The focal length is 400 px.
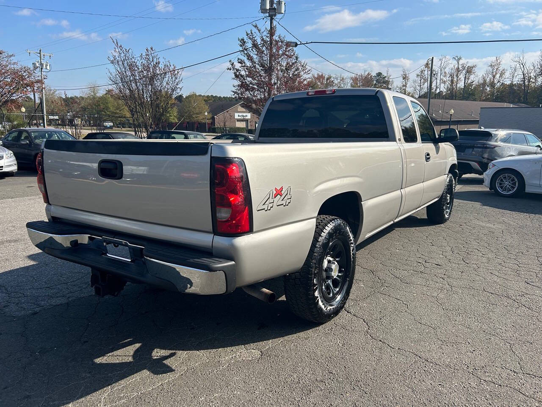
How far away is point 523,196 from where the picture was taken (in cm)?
1027

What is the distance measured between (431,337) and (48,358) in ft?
9.69

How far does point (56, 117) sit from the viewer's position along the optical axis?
33.4 metres

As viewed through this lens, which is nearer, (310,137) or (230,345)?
(230,345)

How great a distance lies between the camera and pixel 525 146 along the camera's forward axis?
13.3 m

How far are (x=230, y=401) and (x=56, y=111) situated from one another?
45071 mm

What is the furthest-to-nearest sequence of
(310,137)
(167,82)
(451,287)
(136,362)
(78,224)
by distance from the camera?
(167,82) > (310,137) > (451,287) > (78,224) > (136,362)

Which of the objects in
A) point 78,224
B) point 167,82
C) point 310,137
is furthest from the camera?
point 167,82

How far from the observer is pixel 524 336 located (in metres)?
3.26

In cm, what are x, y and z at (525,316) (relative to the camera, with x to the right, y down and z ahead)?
(230, 103, 361)

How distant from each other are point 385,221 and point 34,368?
11.9ft

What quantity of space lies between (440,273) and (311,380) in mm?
2665

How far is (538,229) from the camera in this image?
6.80 metres

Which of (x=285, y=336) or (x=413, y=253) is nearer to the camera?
(x=285, y=336)

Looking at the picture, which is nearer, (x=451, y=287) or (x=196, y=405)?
(x=196, y=405)

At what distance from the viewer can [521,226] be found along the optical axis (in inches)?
276

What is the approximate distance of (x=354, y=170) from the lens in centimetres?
364

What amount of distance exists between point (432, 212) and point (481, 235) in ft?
2.78

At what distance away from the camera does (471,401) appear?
8.09 feet

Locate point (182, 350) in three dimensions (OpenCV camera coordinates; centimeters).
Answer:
(-68, 112, 305)

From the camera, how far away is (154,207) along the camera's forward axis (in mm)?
2824

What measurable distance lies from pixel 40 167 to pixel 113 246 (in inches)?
52.0

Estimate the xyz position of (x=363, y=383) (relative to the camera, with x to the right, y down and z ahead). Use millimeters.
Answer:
(612, 1192, 2641)
